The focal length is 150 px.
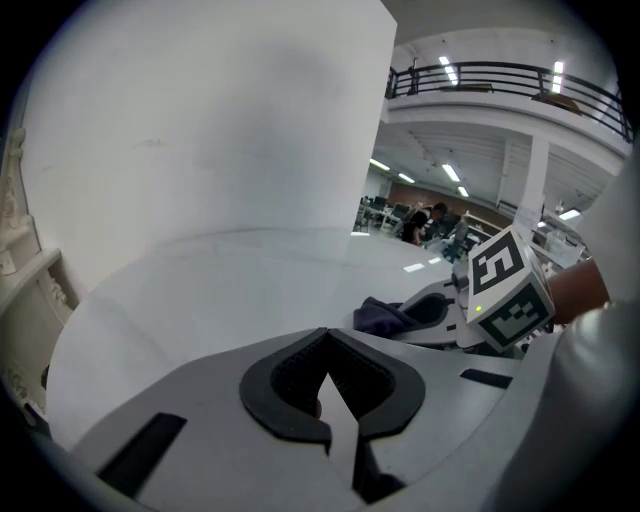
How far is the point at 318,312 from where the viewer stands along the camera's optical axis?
0.772 feet

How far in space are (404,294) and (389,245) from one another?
1.188 feet

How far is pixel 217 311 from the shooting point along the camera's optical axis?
0.615 feet

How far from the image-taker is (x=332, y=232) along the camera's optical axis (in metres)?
0.632

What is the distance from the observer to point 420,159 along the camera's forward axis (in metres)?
3.519

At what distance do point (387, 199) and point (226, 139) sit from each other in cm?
463.9

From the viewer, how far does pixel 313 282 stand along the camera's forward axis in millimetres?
303

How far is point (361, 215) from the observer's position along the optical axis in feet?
13.679

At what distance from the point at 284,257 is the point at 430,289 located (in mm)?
312

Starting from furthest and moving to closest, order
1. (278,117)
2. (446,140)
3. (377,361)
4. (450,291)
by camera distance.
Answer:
(446,140) → (278,117) → (450,291) → (377,361)

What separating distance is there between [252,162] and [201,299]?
1.320 ft

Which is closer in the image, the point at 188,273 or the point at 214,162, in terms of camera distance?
the point at 188,273

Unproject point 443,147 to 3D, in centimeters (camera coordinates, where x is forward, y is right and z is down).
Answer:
(246.5, 267.4, -243.0)

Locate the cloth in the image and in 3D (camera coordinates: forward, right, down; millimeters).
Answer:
(383, 317), at (182, 76, 81)

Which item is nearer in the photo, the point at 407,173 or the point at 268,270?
the point at 268,270

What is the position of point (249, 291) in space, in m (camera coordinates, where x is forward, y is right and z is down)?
(0.241, -0.129, 0.063)

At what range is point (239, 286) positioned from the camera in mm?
244

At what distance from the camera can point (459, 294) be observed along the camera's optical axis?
136 mm
